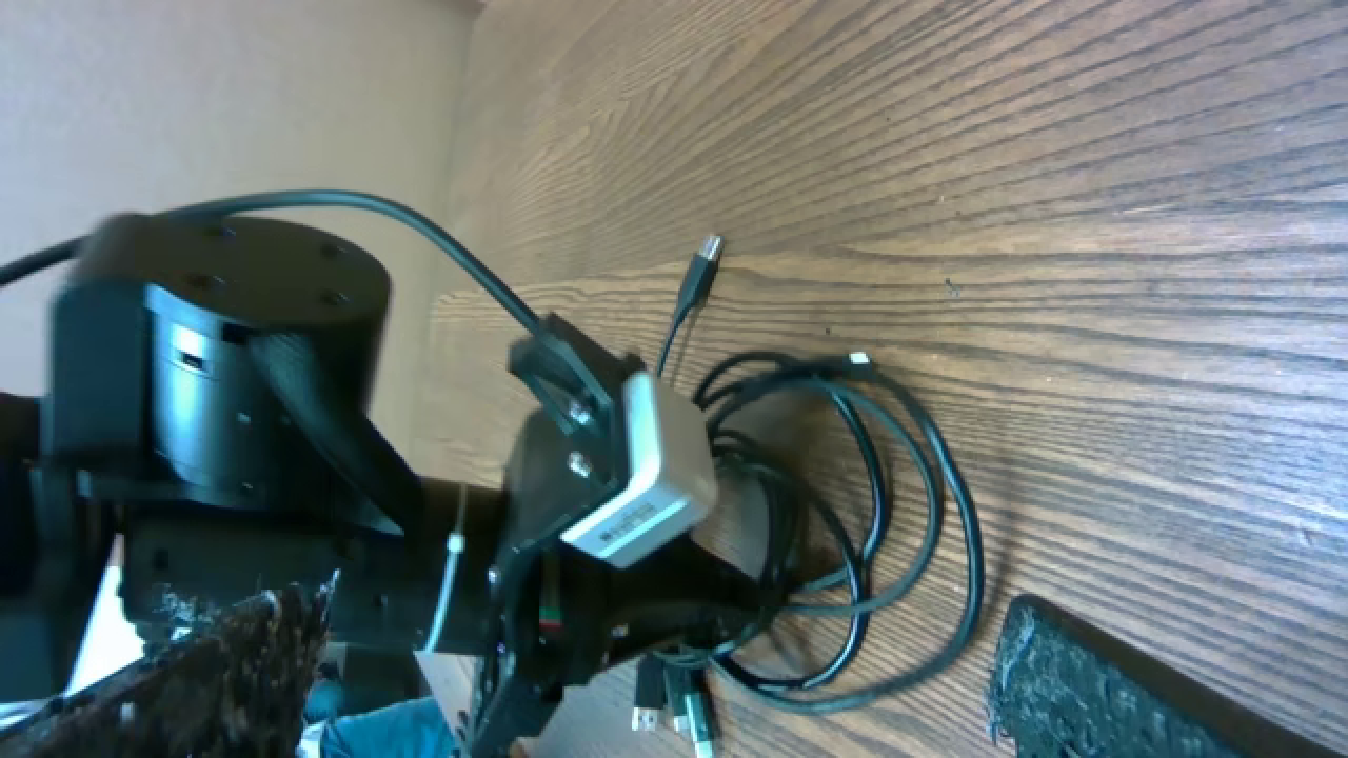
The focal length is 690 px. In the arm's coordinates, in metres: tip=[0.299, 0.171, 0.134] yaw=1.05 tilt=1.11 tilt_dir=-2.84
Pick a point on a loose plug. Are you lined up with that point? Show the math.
Loose plug: at (704, 251)
Where the gripper would land if lowered straight down: (1141, 587)
Gap right in the picture ~ -0.183 m
Gap up in the picture ~ 0.157 m
Picture right, in the arm's axes = (cos(yaw), sin(yaw)) = (cos(1.05), sin(1.05)) = (0.498, 0.867)
Picture up, in the arm's axes = (-sin(yaw), cos(yaw)) = (-0.867, 0.498)
Move = gap right * picture right + gap up * picture up = -0.183 * (0.498, 0.867) + 0.157 * (-0.867, 0.498) = (-0.227, -0.080) m
Target = tip + move = (0.299, 0.171) + (-0.227, -0.080) = (0.072, 0.091) m
Length of the move = sqrt((-0.227)**2 + (-0.080)**2) = 0.241 m
Lined up (within 0.02 m)? 0.241 >= 0.02, so no
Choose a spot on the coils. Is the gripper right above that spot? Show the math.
Coils: at (938, 506)
Where the gripper would land if lowered straight down: (1141, 587)
Gap right in the picture ~ -0.058 m
Gap up in the picture ~ 0.022 m
Picture right, in the arm's axes = (cos(yaw), sin(yaw)) = (cos(1.05), sin(1.05)) = (0.498, 0.867)
Picture up, in the arm's axes = (-sin(yaw), cos(yaw)) = (-0.867, 0.498)
Move = gap right * picture right + gap up * picture up = -0.058 * (0.498, 0.867) + 0.022 * (-0.867, 0.498) = (-0.048, -0.039) m
Target = tip + move = (0.299, 0.171) + (-0.048, -0.039) = (0.251, 0.132) m
Length of the move = sqrt((-0.048)**2 + (-0.039)**2) = 0.062 m
Lined up (within 0.02 m)? 0.062 >= 0.02, so no
